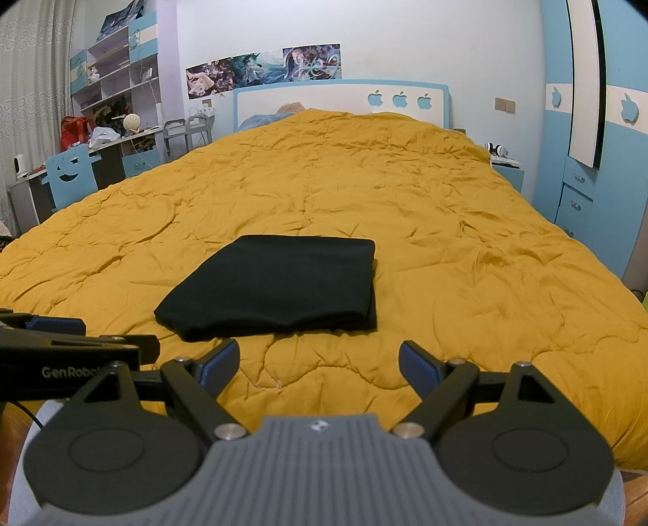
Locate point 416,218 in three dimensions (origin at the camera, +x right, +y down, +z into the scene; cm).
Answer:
(20.6, -11.4, 61.2)

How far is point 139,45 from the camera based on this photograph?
5.091 feet

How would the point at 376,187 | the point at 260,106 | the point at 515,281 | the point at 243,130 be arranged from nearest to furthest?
the point at 515,281 < the point at 376,187 < the point at 243,130 < the point at 260,106

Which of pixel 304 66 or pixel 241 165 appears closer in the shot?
pixel 241 165

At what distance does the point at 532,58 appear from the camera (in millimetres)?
1401

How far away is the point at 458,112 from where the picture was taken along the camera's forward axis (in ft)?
5.91

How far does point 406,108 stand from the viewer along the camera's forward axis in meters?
1.83

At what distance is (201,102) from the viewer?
6.787 ft

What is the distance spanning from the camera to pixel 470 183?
0.90 meters

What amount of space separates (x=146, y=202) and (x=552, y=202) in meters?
2.40

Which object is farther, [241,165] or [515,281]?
[241,165]

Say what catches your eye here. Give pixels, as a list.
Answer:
- quilt (465, 242)

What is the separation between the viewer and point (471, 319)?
0.954ft

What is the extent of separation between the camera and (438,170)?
1030mm

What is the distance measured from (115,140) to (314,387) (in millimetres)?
2602

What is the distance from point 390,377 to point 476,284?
0.666ft

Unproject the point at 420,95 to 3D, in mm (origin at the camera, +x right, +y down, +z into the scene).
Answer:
(712, -1242, 1768)

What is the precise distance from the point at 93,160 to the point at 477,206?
2.56m
